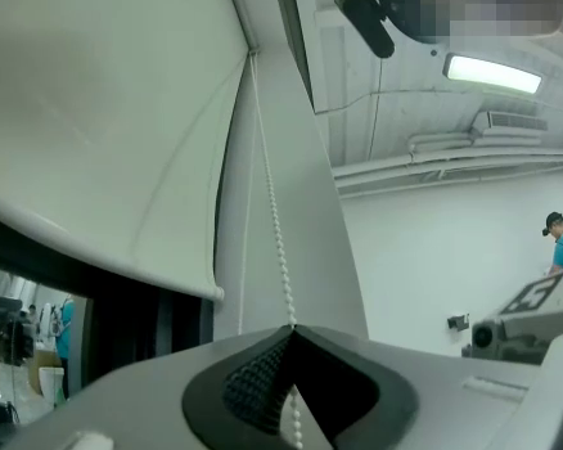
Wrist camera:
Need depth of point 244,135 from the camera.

19.3 in

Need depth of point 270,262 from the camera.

12.0 in

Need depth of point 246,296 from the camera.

11.4 in

